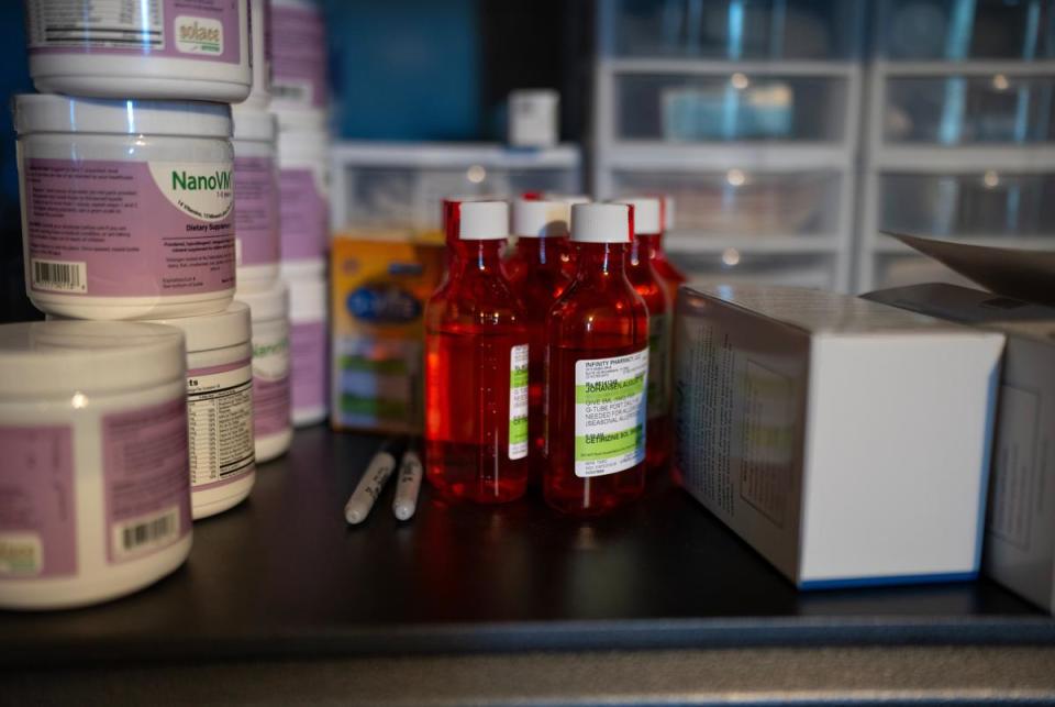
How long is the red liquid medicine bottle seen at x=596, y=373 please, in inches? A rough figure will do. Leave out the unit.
7
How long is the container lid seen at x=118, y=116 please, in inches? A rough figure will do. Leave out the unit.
4
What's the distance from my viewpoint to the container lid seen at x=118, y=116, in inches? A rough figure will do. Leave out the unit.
31
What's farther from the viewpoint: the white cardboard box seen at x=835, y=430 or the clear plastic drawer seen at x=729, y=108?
clear plastic drawer
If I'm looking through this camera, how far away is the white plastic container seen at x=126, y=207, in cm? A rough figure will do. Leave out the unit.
79
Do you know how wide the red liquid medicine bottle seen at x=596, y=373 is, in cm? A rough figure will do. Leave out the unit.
5
